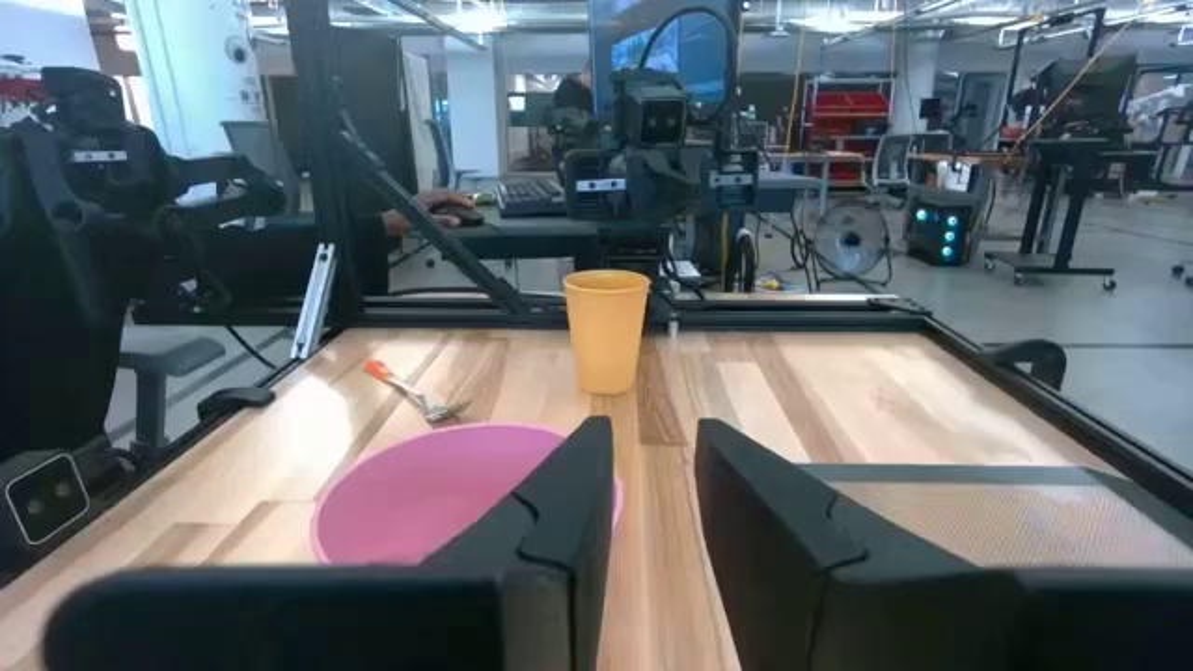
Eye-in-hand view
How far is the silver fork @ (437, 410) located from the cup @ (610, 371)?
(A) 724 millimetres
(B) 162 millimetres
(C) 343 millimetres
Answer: B
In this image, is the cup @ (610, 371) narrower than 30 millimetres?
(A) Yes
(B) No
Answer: B
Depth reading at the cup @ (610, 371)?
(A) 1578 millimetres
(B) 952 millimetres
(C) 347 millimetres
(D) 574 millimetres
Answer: D
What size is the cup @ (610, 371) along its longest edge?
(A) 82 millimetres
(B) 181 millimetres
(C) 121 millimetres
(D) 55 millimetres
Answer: C
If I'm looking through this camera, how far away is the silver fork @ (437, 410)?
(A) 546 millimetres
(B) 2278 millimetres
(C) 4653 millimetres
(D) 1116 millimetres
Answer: A
